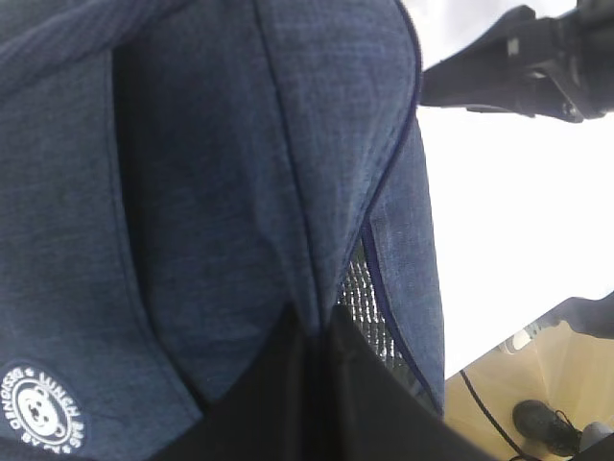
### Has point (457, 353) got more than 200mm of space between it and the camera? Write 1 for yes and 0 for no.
1

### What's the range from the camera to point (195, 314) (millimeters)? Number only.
125

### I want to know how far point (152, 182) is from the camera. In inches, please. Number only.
4.9

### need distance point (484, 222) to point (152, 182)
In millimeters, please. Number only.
366

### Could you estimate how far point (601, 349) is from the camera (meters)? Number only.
1.768

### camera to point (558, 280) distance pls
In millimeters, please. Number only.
473

